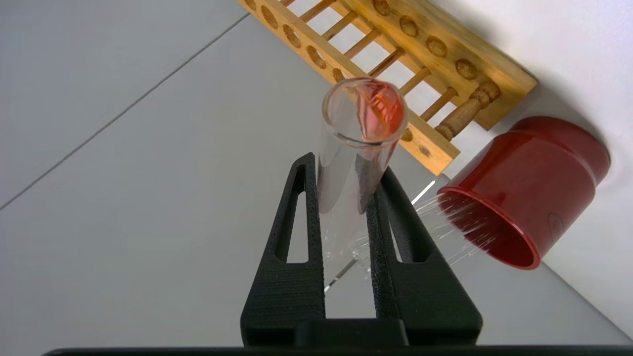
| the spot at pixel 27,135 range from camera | 0.480 metres |
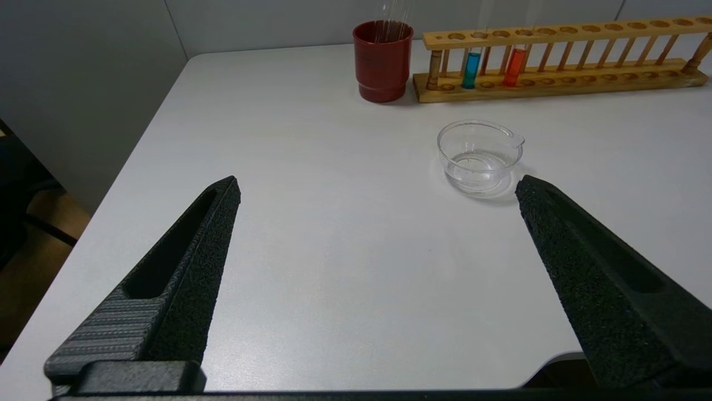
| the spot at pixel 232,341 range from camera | 0.287 metres |
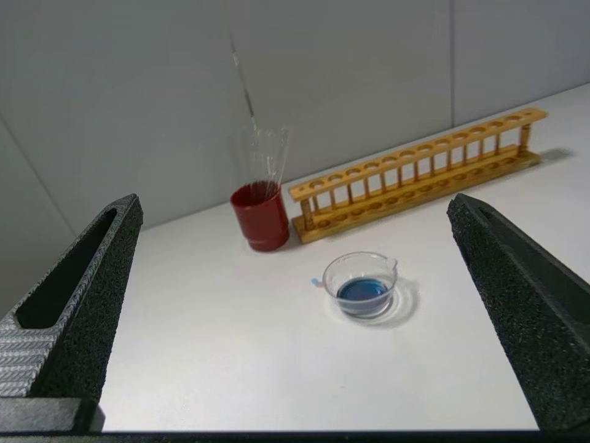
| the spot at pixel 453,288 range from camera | 0.483 metres |
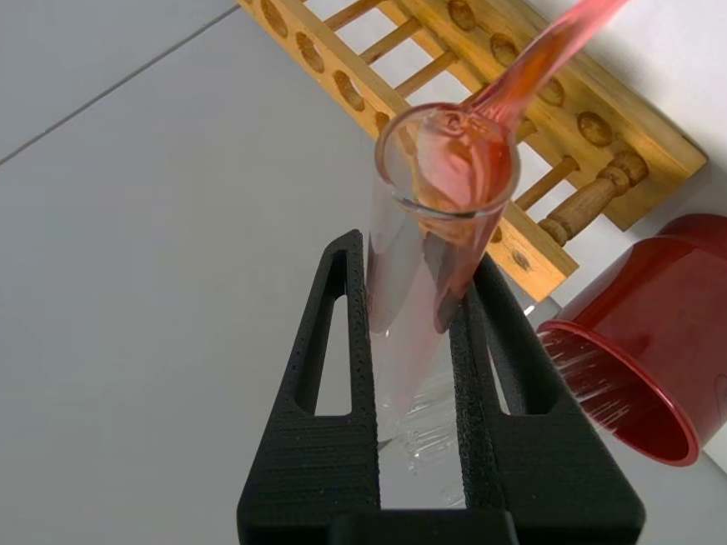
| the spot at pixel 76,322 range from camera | 0.426 metres |
